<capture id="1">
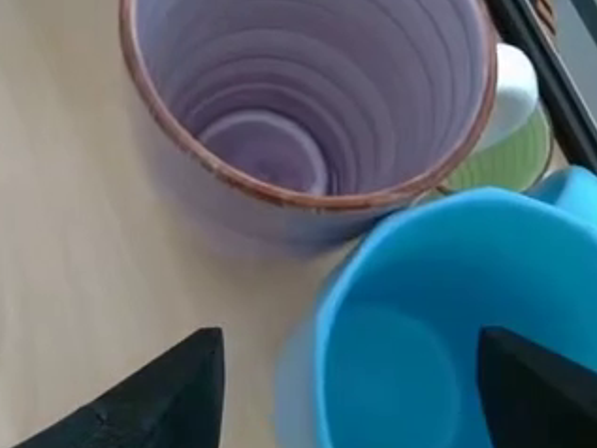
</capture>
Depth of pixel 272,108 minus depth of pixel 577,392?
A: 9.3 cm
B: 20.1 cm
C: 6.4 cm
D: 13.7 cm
D

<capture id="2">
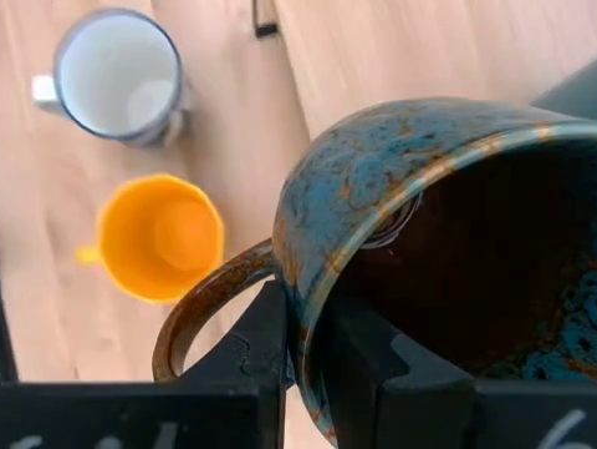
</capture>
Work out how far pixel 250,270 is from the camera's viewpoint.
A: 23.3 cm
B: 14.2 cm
B

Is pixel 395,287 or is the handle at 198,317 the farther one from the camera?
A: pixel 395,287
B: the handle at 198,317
A

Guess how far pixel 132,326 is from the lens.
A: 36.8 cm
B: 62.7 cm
A

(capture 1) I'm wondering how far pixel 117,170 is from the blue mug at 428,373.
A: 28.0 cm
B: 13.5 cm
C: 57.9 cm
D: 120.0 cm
B

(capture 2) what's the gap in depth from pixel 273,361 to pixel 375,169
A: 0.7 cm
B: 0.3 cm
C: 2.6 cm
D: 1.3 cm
C

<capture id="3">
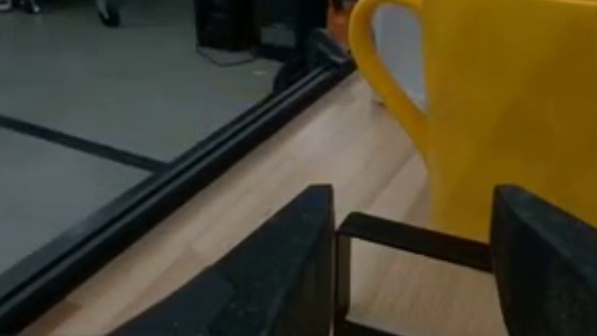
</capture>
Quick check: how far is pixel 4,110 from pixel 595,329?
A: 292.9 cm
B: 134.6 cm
A

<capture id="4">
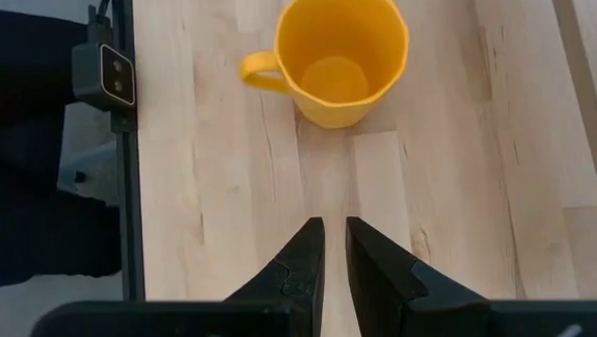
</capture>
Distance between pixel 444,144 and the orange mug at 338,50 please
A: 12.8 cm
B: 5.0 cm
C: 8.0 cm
A

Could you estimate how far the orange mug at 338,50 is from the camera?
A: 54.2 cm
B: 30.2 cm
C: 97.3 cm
B

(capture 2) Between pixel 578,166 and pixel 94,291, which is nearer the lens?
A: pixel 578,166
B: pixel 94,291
A

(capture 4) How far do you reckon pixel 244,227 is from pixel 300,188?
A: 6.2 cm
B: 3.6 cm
A

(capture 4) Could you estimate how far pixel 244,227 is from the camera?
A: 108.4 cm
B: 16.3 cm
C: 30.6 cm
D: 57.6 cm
C

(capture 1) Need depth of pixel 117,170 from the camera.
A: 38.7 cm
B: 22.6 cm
B

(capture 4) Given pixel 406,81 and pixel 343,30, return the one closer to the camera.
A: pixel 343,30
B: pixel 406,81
A

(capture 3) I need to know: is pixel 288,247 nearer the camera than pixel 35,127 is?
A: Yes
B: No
A

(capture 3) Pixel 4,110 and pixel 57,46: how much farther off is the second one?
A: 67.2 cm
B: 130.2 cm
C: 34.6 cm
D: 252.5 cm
A

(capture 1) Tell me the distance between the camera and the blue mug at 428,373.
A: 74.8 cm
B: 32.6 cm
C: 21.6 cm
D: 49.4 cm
C

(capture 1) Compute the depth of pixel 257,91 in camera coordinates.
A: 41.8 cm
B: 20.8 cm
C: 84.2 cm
B

